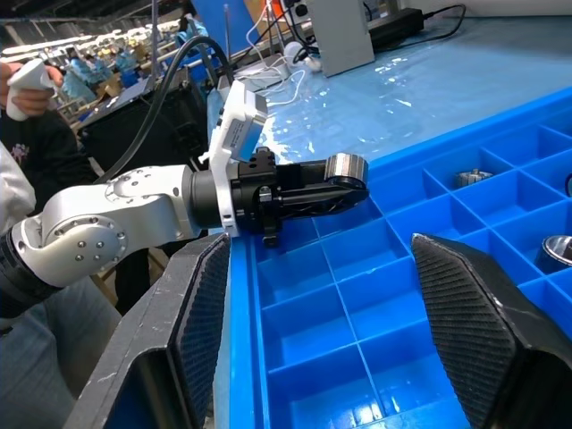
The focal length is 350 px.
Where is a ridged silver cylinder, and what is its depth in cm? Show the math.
Position in the image: (346, 167)
Opposite edges: (325, 166), (367, 170)
Size in the image = √((367 − 325)² + (170 − 166)²) = 42 px
Real size ≈ 3.2 cm
Depth = focal length × real size / size in the image = 350 × 3.2 / 42 = 26.7 cm
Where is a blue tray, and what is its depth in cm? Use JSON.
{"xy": [298, 377], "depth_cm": 19.9}
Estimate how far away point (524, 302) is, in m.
0.066
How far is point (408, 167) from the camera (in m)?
0.306
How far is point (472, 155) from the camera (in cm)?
30.2
